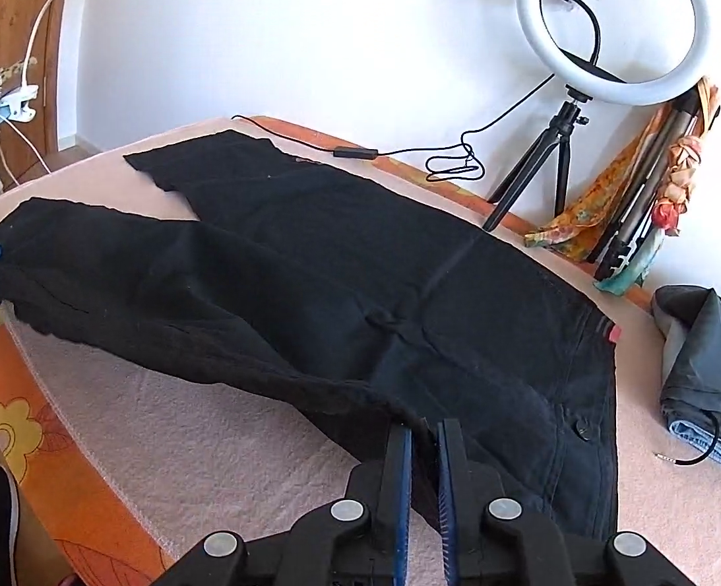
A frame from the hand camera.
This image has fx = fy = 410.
Q1. Camera distance of the spot at (385, 309)? I need it in inches.
A1. Depth: 12.4 inches.

Q2. Work out how far the spot at (565, 301) is from the camera's viewpoint. I need it in inches.
A2. Roughly 15.6 inches.

Q3. I want to know how far the spot at (192, 146) is from the camera. I need it in inches.
A3. That's 21.7 inches.

Q4. Looking at this photo, what's the depth of the spot at (97, 159)? I need it in inches.
A4. Looks like 19.3 inches.

Q5. Tell me the distance from the camera to the spot at (600, 309). I need it in inches.
A5. 16.6 inches or so.

Q6. distance from camera to the spot at (477, 569)? I need it in inches.
A6. Depth: 2.2 inches.

Q7. Where along the depth axis is the spot at (295, 486), counting from the camera? I need it in inches.
A7. Depth: 7.8 inches.

